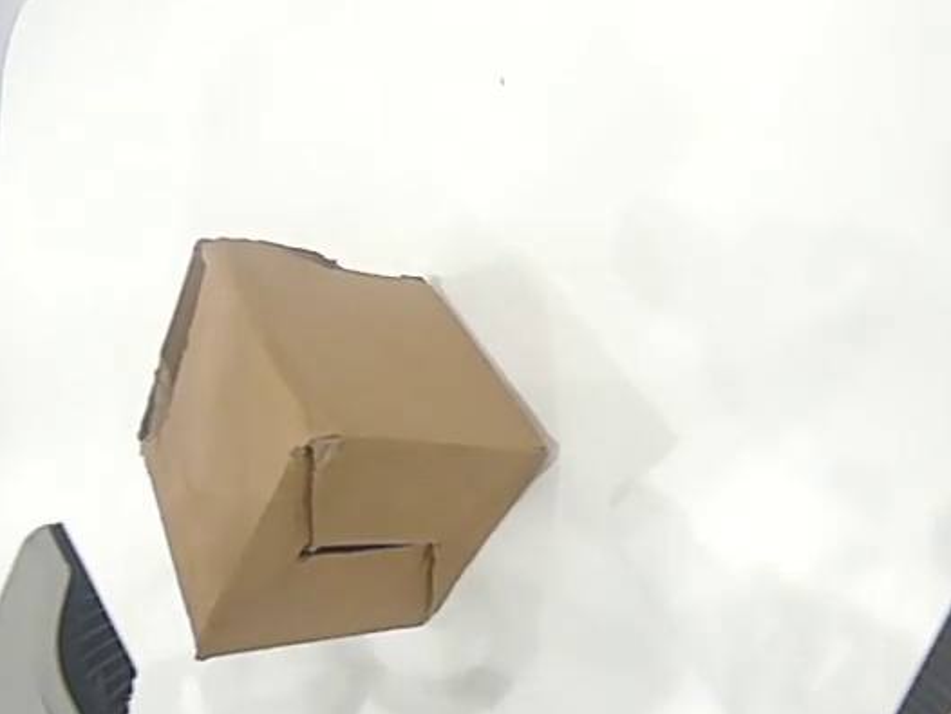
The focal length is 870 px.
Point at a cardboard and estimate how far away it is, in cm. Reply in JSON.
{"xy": [337, 447], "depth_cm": 19.9}
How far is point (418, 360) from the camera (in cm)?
24.0
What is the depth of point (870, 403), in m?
0.188
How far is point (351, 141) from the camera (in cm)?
33.1
